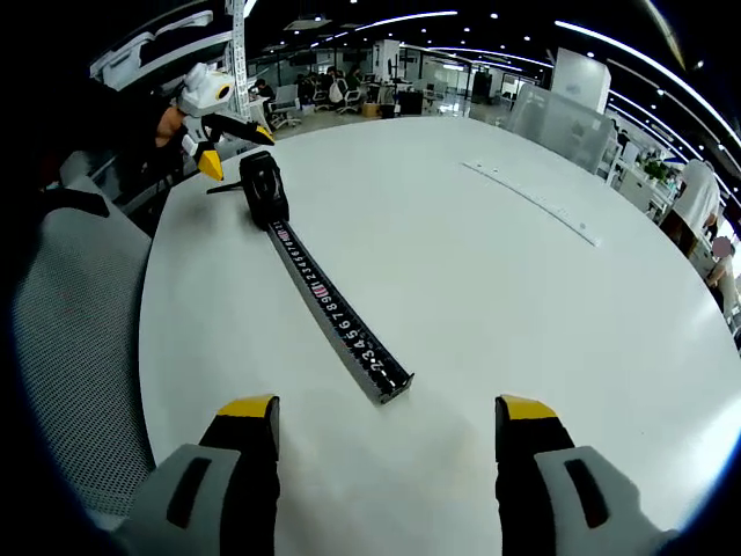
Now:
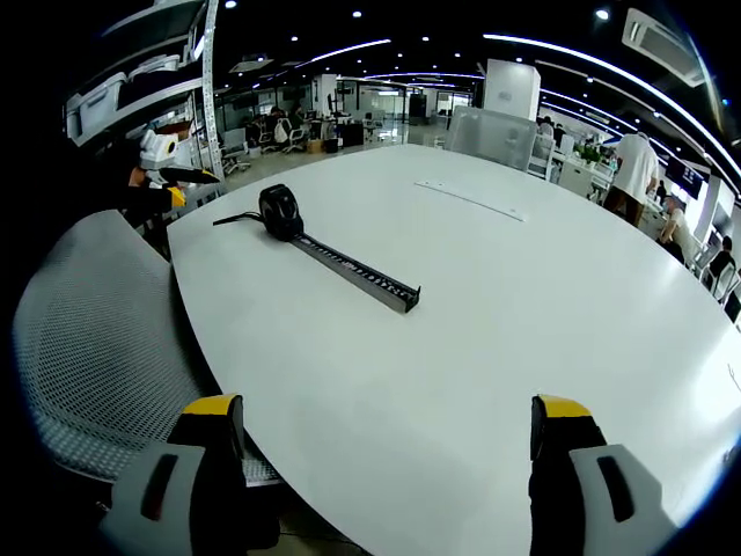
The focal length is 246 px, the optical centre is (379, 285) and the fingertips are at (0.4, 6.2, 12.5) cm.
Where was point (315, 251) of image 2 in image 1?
[285, 250]
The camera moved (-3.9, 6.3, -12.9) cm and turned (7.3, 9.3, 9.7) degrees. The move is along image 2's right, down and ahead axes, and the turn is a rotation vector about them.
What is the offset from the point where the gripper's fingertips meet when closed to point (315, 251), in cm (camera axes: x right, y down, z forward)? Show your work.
Match in image 1: (285, 250)
Lens distortion: small
Corrected for the turn = (285, 250) rotated by (-7.3, -9.3, -9.7) degrees = (234, 301)
Shift in x = 234 - 315 = -81 px
Pixels from centre = 234 - 379 = -145 px
Depth = (focal length · move right - pixels from centre · move ahead) / shift = (246 · (-3.9) - (-145) · (-12.9)) / (-81) = (-959.4 - 1870.5) / (-81) = -2829.9 / (-81) = 34.9 cm
Right of the camera ≈ -9.3 cm
Down from the camera ≈ -4.9 cm
From the fingertips = (right, down, depth) - fingertips = (-9.3, -4.9, 34.9) - (0.4, 6.2, 12.5) = (-9.7, -11.1, 22.4) cm
Is that point where the fingertips would close? no
